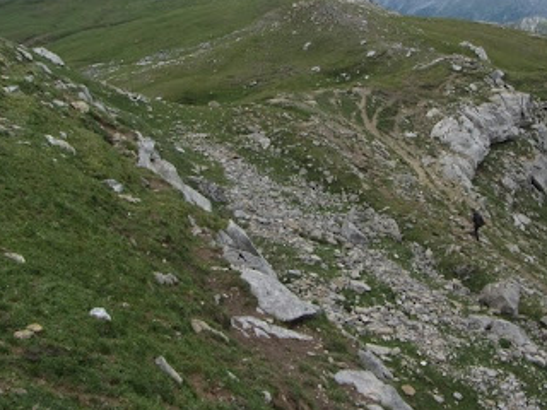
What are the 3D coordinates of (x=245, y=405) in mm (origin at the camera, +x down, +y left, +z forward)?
(5448, 712, 18294)

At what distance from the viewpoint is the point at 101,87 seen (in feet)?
170

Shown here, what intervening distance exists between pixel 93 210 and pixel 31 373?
9.86m

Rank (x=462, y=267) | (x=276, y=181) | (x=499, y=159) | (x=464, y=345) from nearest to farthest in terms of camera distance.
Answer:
(x=464, y=345), (x=462, y=267), (x=276, y=181), (x=499, y=159)

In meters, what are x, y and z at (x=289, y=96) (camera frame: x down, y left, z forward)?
(-10.38, -1.59, 59.86)

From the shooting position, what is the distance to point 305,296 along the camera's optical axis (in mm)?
29380

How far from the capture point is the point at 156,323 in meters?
20.0

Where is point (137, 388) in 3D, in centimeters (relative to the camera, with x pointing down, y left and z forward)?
(450, 332, 1680)

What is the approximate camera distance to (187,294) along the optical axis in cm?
2291

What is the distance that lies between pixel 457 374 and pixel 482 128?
34.8 meters

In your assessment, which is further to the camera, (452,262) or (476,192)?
(476,192)

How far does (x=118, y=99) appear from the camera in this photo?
5250 centimetres

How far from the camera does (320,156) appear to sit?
1751 inches

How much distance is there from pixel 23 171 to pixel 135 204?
462cm

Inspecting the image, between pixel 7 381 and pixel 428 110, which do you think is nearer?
pixel 7 381

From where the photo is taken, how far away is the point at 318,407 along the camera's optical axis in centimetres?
2033

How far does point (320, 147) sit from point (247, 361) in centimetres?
2673

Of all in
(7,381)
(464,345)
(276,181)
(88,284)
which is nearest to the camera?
(7,381)

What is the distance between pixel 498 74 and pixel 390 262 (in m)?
41.3

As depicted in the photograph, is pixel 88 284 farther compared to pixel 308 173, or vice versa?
pixel 308 173

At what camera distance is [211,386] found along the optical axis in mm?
18621

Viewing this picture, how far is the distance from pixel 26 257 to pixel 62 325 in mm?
3355

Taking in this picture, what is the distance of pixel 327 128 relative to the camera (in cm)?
4955
